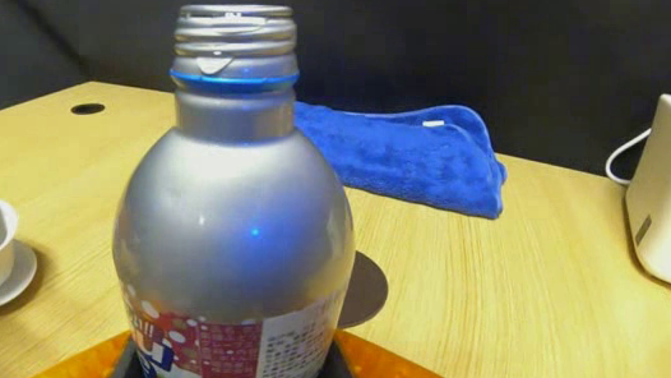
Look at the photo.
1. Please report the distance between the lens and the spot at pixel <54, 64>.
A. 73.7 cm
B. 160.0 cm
A
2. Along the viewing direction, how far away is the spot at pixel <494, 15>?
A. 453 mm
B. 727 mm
A
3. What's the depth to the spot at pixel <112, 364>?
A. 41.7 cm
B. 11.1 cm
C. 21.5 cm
B
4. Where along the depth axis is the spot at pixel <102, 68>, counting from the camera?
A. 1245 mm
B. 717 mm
B
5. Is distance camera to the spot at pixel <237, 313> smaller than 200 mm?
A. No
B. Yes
B
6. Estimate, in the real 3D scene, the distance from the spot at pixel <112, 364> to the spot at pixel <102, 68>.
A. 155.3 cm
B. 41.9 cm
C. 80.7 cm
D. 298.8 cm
C
